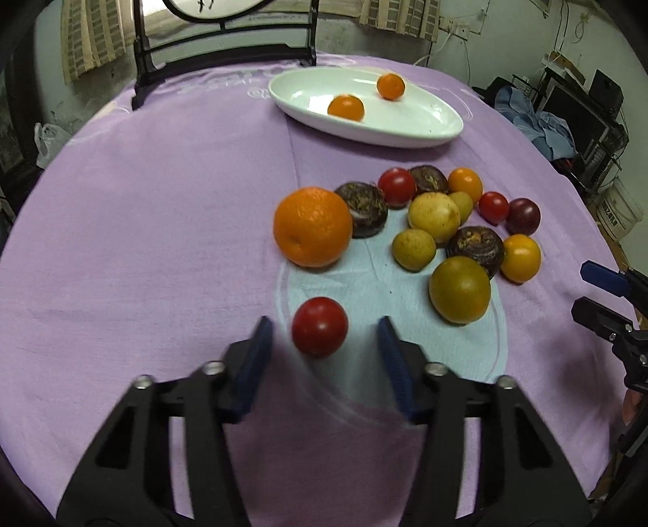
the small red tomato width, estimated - 2.8 centimeters.
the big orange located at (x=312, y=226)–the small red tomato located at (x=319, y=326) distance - 4.9 centimeters.
